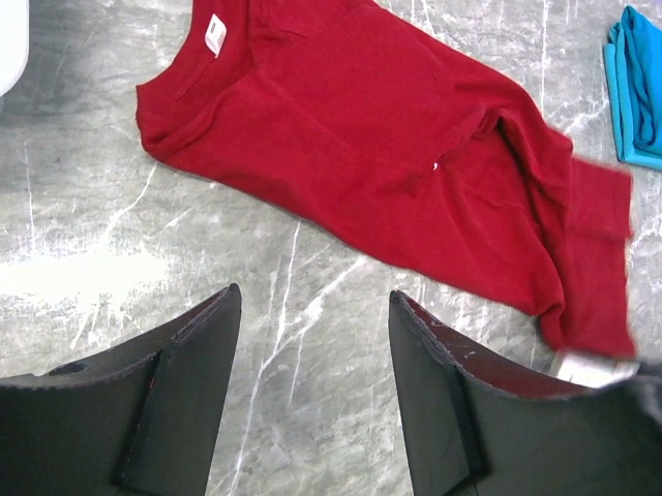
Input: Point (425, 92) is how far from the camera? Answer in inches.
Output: 16.2 in.
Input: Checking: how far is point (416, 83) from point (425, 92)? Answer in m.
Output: 0.013 m.
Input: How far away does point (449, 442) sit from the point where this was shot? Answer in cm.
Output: 7.5 cm.
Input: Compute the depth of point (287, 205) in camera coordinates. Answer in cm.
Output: 34.0 cm.
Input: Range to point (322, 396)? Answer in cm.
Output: 33.4 cm.
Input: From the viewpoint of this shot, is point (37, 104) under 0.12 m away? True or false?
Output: False.
